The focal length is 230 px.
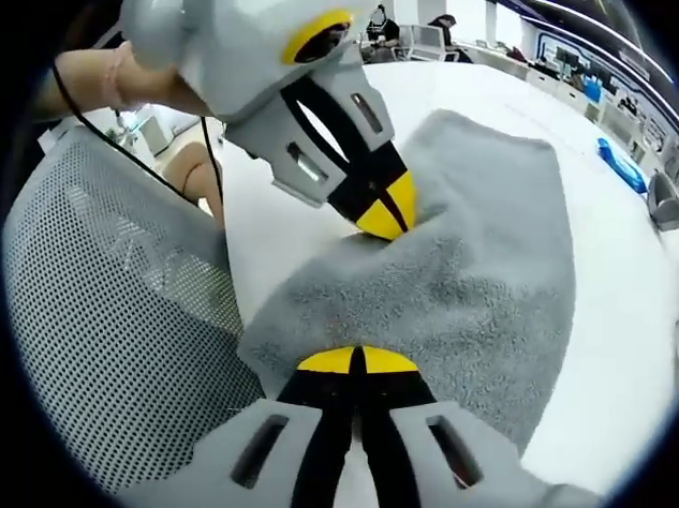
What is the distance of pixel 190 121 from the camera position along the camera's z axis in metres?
3.00

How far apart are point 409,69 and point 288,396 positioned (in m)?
0.80

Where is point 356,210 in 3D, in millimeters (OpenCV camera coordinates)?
(10, -25, 127)

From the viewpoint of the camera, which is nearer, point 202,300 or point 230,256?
point 202,300

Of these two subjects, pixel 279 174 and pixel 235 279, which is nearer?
pixel 279 174

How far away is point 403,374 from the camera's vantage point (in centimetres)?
7.9

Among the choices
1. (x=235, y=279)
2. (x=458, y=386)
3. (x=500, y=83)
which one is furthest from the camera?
(x=500, y=83)

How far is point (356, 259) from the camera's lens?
14.8 centimetres

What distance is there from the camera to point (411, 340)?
12.0 cm

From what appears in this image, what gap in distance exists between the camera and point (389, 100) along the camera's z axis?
1.079 ft

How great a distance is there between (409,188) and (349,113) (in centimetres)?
6.0

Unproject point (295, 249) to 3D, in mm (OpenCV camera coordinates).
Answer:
(-34, -4, 176)

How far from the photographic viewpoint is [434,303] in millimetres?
128

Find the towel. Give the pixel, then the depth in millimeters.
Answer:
[478, 275], 126 millimeters

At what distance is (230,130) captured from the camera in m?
0.08

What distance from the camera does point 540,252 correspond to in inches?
4.98

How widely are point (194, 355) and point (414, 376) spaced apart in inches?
4.96

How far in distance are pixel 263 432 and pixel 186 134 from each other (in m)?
4.51
